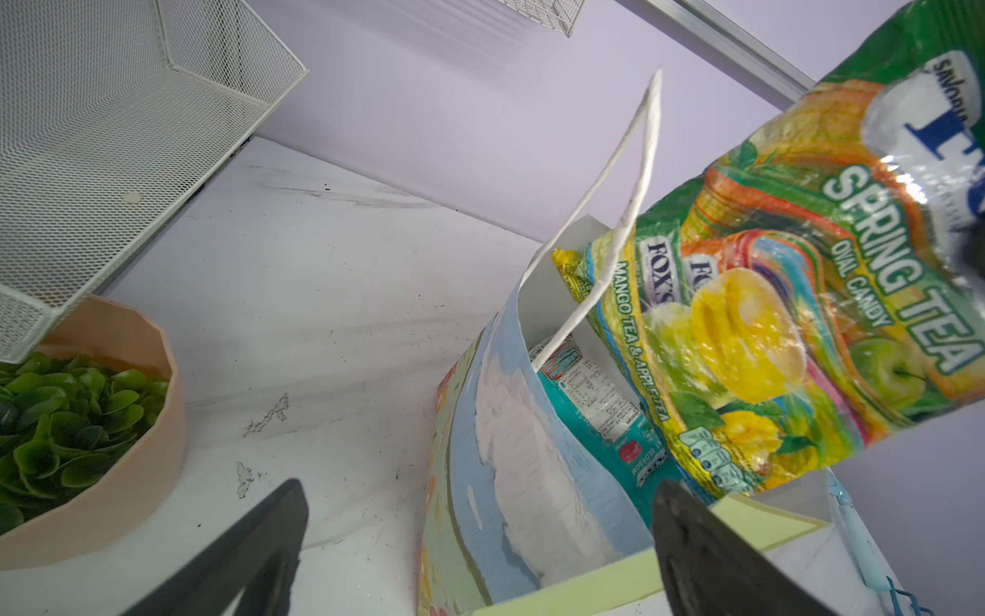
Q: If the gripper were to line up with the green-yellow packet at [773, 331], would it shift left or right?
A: right
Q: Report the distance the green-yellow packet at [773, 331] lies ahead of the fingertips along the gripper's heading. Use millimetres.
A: 51
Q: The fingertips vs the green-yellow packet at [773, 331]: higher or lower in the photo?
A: lower
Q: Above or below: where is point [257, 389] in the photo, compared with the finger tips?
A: above
